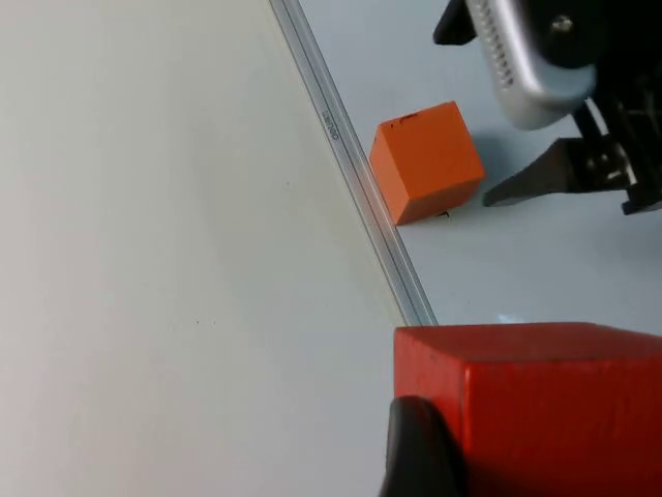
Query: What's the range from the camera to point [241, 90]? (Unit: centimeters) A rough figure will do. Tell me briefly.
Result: Roughly 43 cm.
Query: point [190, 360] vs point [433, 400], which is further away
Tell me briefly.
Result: Point [190, 360] is further away.
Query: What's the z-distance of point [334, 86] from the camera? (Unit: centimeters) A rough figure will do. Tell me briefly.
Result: 44 cm, roughly.
